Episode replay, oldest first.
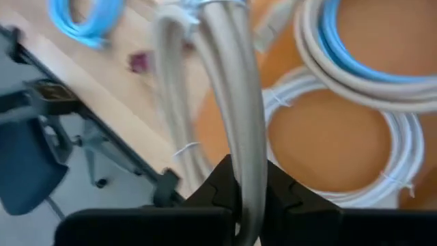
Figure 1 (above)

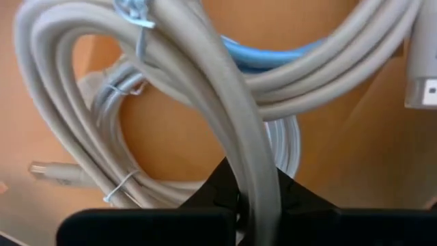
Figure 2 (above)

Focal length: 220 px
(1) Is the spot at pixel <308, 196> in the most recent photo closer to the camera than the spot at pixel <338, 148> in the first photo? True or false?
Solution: True.
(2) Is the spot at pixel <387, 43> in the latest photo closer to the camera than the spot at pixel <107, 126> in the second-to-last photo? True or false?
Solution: True.
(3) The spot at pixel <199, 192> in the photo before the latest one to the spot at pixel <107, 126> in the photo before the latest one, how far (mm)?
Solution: About 307 millimetres.
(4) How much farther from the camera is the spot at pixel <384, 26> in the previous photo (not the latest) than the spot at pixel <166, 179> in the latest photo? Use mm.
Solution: 32 millimetres.
